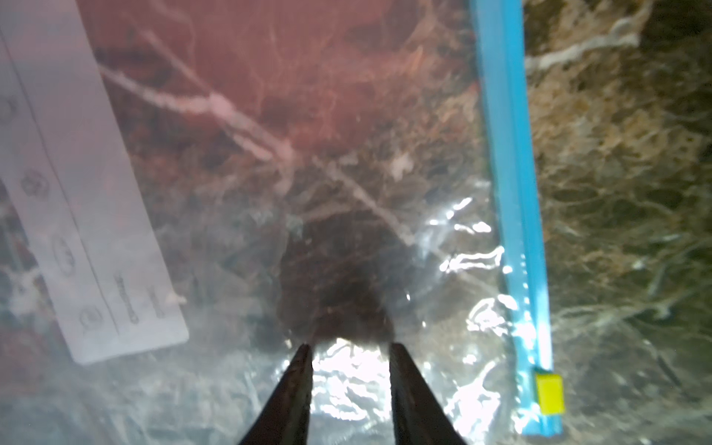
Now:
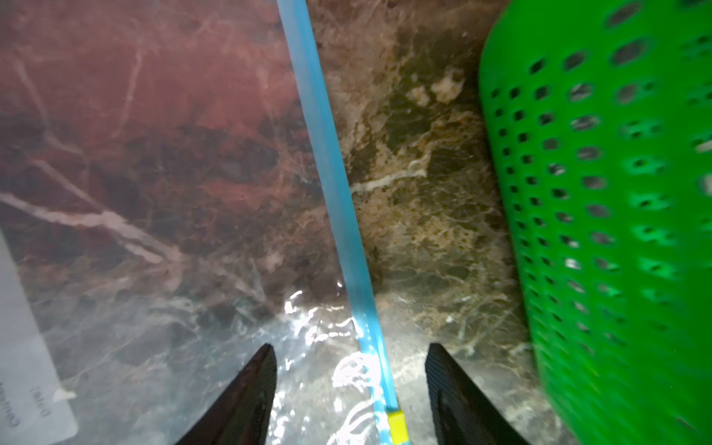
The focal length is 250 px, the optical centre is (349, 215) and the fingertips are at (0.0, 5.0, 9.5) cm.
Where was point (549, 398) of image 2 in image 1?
out of view
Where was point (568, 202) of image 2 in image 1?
out of view
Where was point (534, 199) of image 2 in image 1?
out of view
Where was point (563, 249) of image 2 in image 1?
out of view
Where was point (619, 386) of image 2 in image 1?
out of view
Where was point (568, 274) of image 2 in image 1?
out of view
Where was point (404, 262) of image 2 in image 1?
[581, 178]
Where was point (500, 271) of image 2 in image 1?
out of view
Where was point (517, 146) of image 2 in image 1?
out of view
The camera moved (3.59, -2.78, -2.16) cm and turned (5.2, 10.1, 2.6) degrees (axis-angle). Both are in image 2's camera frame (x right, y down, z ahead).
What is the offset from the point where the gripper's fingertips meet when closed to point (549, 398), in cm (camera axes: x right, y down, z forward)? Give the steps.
Same point in image 1: out of view, so can't triangulate
Depth: about 12.1 cm
Right of the camera: about 9.8 cm
Down from the camera: about 8.3 cm
From the fingertips = (right, down, depth) - fingertips = (9.8, 8.3, 12.1) - (0.0, 5.0, 9.5) = (9.8, 3.3, 2.6) cm
Between the fingers? no
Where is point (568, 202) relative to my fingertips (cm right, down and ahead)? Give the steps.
Same point in image 1: out of view, so can't triangulate
Depth: about 7.6 cm
Right of the camera = (x - centre x) * depth / focal length = (568 - 349) * 7.6 / 250 = 6.7 cm
Down from the camera = (y - centre y) * depth / focal length = (202 - 215) * 7.6 / 250 = -0.4 cm
From the fingertips = (right, down, depth) - fingertips = (6.7, -0.4, 7.6) - (0.0, 5.0, 9.5) = (6.7, -5.4, -1.9) cm
Between the fingers? no
